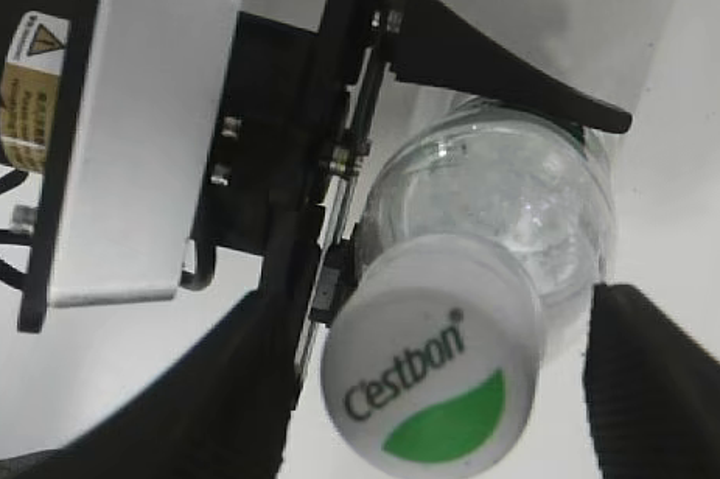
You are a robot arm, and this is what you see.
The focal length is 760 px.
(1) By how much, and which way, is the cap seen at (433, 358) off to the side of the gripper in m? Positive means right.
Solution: -0.001
